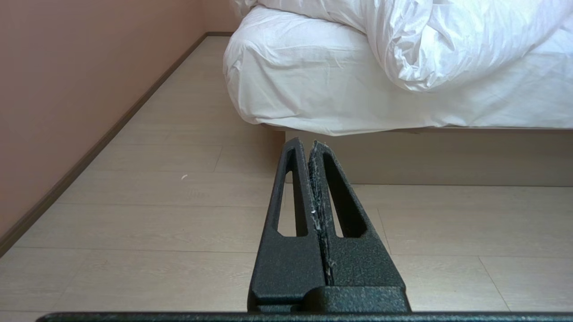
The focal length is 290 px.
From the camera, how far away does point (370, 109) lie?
86.7 cm

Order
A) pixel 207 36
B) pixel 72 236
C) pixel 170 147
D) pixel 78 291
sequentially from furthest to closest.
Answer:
pixel 207 36 > pixel 170 147 > pixel 72 236 > pixel 78 291

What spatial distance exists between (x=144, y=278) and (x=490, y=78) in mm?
1135

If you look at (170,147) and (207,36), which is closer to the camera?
(170,147)

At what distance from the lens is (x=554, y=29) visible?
75.8 cm

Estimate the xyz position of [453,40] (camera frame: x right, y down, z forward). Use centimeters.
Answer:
(37.6, -27.5, 64.4)

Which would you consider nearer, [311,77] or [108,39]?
[311,77]

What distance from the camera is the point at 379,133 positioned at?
0.987 m

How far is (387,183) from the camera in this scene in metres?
1.128

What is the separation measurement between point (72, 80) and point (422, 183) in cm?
144.9

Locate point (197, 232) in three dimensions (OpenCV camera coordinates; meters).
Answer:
(-0.295, 0.233, 0.955)

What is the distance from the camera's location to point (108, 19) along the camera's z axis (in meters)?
1.363

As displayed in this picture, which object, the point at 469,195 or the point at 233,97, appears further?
the point at 469,195

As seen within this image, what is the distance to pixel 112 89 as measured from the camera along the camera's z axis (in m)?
1.412

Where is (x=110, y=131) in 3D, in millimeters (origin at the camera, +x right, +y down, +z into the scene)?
(-853, -151, 1396)

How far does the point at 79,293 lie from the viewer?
0.794m

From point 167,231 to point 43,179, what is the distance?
512 mm

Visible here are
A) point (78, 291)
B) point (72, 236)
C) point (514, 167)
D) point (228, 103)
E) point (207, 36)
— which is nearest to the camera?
point (78, 291)

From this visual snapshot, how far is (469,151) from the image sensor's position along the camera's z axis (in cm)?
102.2

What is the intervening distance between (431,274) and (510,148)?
1.824 feet

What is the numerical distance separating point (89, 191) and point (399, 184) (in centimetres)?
121.1

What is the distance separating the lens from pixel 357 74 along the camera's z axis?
2.680ft

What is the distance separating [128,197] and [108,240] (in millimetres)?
201
